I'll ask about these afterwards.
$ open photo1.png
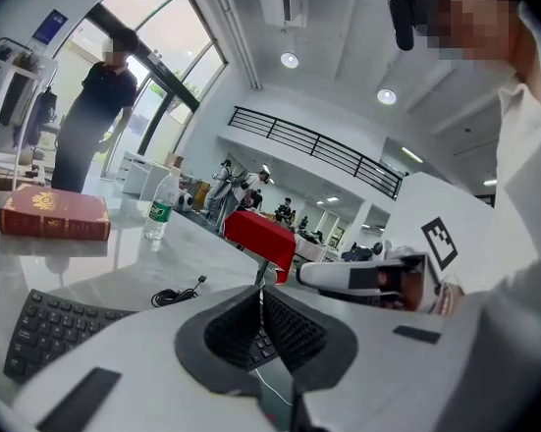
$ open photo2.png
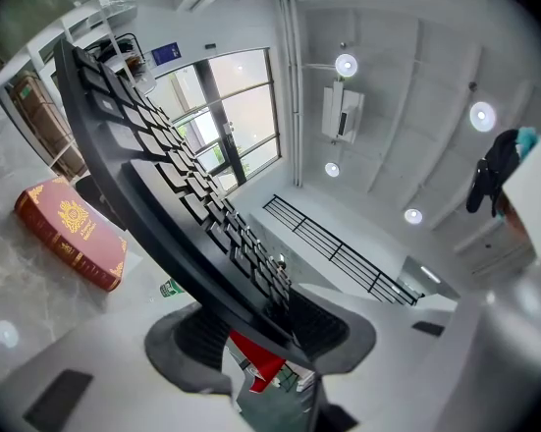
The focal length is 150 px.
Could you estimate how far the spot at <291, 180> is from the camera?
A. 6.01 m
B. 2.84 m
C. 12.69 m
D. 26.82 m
A
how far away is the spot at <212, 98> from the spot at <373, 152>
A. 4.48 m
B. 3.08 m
A
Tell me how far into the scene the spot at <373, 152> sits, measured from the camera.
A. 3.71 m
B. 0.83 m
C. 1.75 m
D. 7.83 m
A
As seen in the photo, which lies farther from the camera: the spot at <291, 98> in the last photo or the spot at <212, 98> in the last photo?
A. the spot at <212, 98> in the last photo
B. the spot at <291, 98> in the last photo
B
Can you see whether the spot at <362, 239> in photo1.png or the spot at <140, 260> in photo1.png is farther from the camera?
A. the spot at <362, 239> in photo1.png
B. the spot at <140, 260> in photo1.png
A
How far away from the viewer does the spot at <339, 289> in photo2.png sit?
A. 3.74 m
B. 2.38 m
A
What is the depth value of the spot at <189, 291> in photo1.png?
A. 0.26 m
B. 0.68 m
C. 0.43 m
A
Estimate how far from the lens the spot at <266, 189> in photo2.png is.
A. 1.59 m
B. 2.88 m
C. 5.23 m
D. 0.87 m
C
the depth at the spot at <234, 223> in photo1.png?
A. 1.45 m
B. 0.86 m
A
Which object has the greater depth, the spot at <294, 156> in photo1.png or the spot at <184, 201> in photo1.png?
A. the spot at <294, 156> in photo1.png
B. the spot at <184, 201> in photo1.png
A
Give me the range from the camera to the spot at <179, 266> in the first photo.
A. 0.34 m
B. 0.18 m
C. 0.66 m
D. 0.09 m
A
